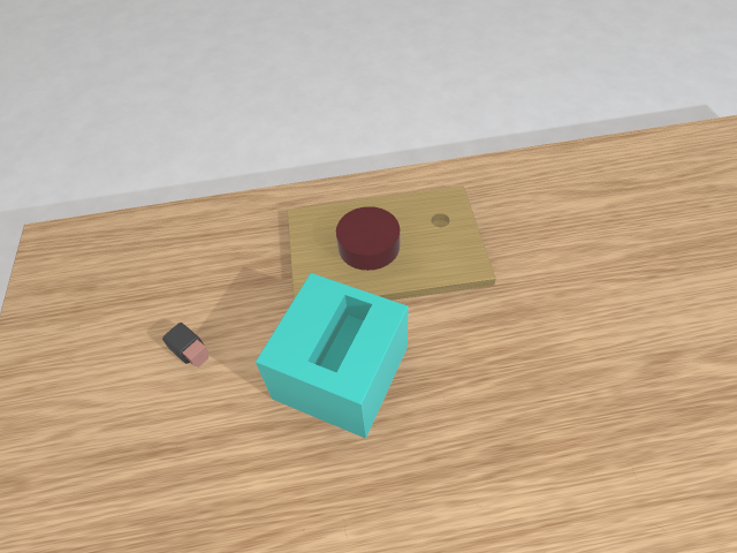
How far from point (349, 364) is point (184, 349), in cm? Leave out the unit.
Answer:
12.5
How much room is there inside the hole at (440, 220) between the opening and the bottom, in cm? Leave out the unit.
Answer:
0.7
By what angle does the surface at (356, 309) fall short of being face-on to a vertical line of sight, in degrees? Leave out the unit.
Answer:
90
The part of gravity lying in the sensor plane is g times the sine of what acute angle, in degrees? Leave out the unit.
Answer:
36
